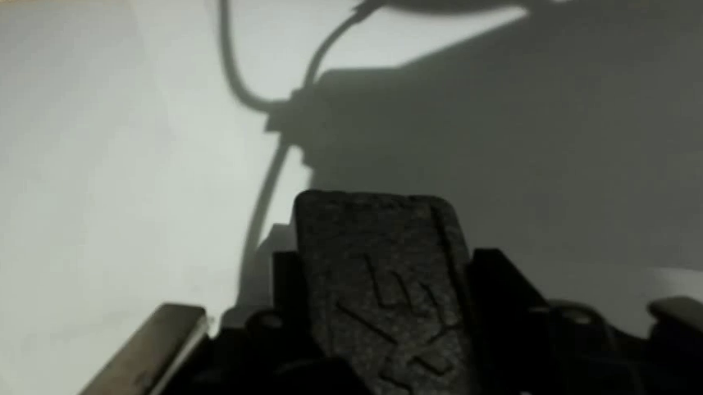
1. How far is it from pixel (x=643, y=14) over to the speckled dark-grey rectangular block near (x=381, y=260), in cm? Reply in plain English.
Just about 27.2 cm.
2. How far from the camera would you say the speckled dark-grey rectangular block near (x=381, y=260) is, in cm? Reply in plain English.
It's about 16.3 cm away.
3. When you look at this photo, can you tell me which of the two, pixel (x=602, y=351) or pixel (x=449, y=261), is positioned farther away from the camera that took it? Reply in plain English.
Farther: pixel (x=449, y=261)
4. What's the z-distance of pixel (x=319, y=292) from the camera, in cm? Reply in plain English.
Somewhere near 15.1 cm.
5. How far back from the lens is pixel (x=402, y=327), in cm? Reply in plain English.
That's 14.7 cm.
